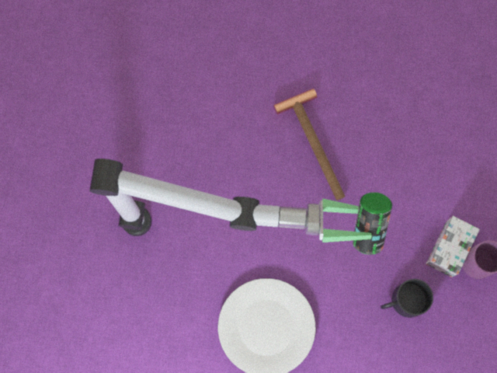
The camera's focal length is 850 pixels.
(1) the depth at the hammer at [311, 136]?
A) 212 centimeters
B) 678 centimeters
C) 460 centimeters
D) 312 centimeters
Solution: A) 212 centimeters
(2) Estimate the distance between the camera and the can at [373, 221].
A) 284 centimeters
B) 170 centimeters
C) 61 centimeters
D) 102 centimeters
Solution: B) 170 centimeters
(3) What is the distance between the camera and the mug at [411, 298]?
A) 86 centimeters
B) 133 centimeters
C) 205 centimeters
Solution: C) 205 centimeters
(4) Tell me if the plate at [266, 327] is nearer to the camera than 400 centimeters.
A) No
B) Yes
Solution: B) Yes
(5) Calculate the distance from the mug at [411, 298] to the can at [373, 221].
A) 63 centimeters
B) 43 centimeters
Solution: B) 43 centimeters
